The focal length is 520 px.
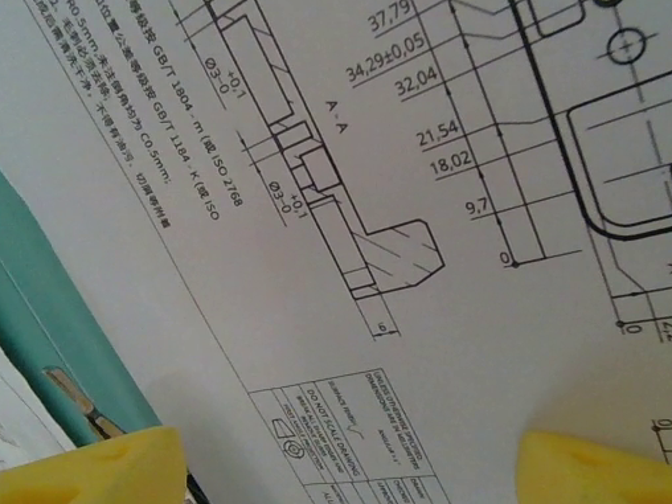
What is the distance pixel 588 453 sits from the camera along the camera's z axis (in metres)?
0.08

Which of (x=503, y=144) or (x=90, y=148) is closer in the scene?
(x=503, y=144)

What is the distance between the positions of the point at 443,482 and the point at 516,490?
0.01 meters

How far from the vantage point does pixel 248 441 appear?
4.99 inches

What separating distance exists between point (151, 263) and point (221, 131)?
0.04 m

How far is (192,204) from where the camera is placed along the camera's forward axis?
101 millimetres

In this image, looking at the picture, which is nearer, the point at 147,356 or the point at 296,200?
the point at 296,200

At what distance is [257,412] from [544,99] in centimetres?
9.0

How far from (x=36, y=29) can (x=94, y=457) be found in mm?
79

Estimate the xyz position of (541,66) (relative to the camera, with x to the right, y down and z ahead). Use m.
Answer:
(0.025, -0.023, 0.064)

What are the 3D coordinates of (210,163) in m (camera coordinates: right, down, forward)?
(-0.022, -0.016, 0.094)

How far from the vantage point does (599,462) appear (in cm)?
7.6

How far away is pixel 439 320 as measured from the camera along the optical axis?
8.7 cm

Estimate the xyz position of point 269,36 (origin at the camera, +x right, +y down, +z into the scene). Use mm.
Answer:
(-10, -32, 78)

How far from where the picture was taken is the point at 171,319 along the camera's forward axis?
0.12m

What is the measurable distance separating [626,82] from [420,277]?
0.04 m

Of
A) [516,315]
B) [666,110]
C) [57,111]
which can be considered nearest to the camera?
[666,110]

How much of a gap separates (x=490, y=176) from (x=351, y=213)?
0.077 ft

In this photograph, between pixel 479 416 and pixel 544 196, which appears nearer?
pixel 544 196

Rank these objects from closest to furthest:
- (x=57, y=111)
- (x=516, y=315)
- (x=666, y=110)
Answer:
(x=666, y=110) → (x=516, y=315) → (x=57, y=111)

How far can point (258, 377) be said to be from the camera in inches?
4.50

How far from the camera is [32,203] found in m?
0.12

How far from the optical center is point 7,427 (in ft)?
0.64
